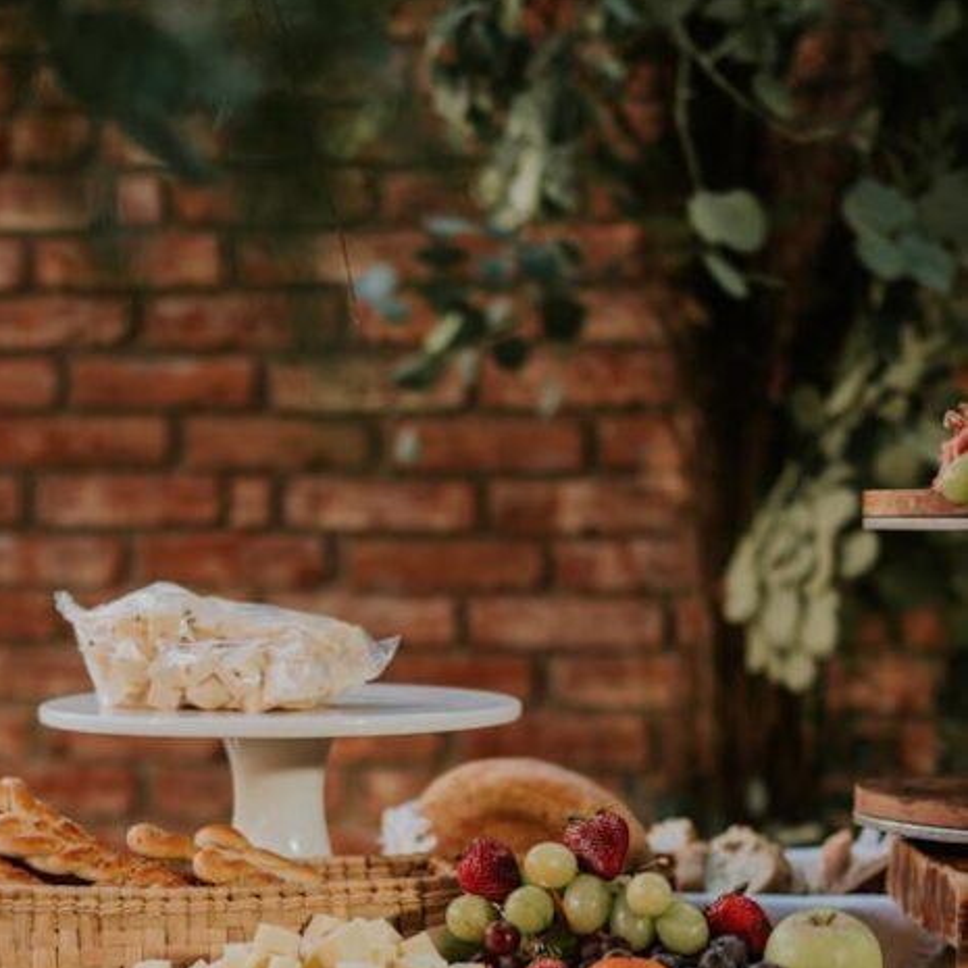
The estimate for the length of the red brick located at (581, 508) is 0.20 metres.
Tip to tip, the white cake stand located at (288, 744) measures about 0.31 metres.
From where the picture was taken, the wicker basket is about 2.30 metres away.
